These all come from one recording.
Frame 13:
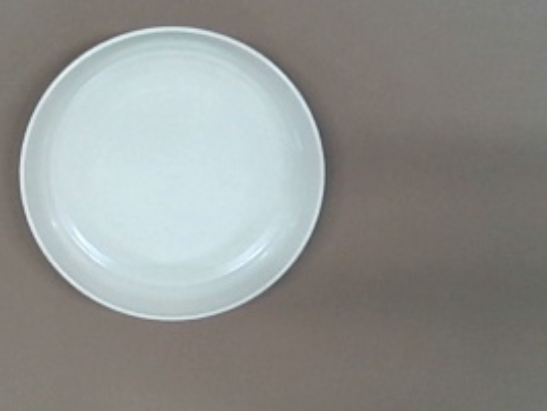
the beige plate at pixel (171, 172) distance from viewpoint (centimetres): 52.9
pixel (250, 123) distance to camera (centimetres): 52.4
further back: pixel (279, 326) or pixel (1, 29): pixel (279, 326)
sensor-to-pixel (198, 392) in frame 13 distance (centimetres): 58.8
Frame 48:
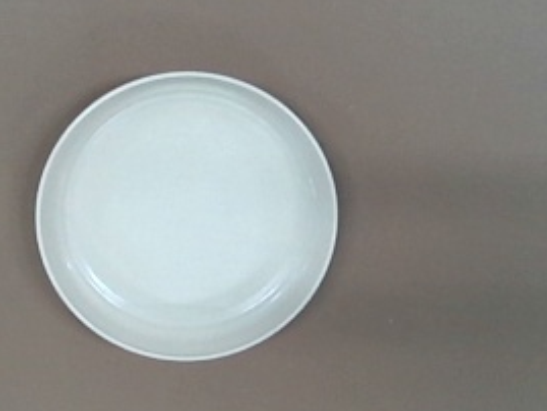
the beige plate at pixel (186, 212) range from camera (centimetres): 53.3
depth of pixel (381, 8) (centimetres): 51.7
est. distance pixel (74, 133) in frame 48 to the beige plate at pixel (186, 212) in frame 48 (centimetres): 9.3
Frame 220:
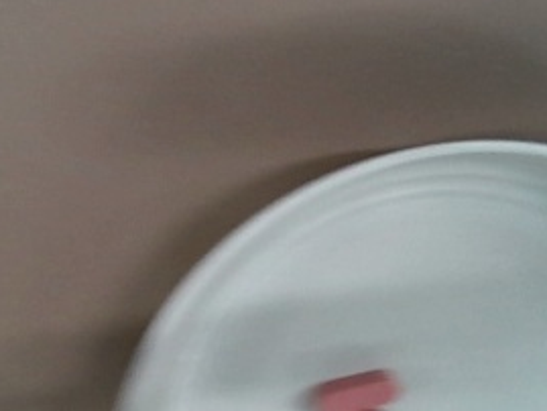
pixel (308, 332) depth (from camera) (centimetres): 23.9
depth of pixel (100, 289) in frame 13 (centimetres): 53.4
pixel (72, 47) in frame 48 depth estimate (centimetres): 49.9
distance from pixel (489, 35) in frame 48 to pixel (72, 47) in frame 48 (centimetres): 27.1
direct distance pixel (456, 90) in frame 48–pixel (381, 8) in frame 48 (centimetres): 7.5
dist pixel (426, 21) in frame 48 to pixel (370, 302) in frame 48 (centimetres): 19.7
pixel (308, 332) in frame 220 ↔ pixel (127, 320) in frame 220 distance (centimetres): 5.5
